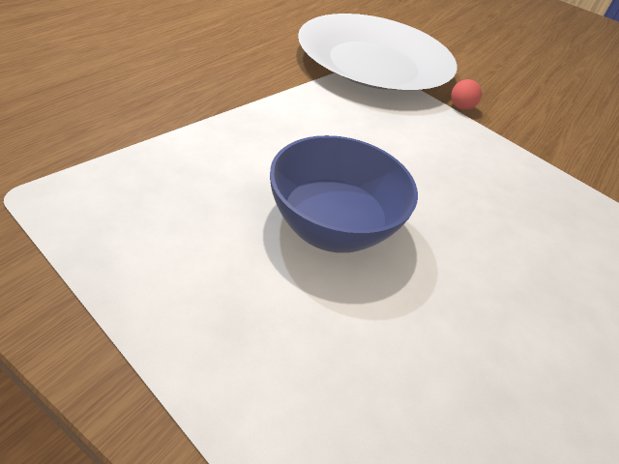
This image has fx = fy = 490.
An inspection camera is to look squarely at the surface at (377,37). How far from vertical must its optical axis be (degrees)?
23
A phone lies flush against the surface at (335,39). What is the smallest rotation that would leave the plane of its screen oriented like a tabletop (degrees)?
22
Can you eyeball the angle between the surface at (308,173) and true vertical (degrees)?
30
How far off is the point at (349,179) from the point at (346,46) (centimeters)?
28.1
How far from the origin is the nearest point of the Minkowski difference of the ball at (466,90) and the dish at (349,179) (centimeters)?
19.3
